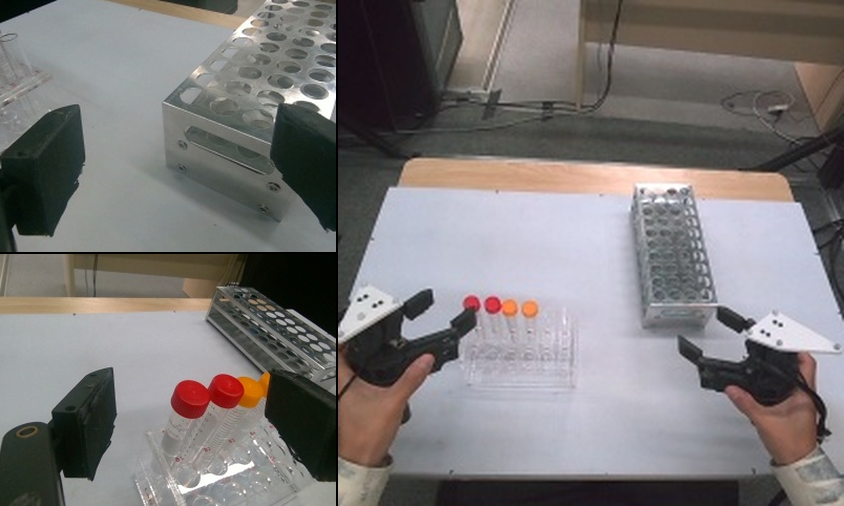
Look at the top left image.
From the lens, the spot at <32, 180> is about 6.6 cm away.
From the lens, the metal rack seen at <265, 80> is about 19.8 cm away.
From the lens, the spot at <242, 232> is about 19.1 cm away.
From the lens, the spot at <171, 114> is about 18.7 cm away.
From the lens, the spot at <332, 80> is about 19.6 cm away.
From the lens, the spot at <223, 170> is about 19.4 cm away.
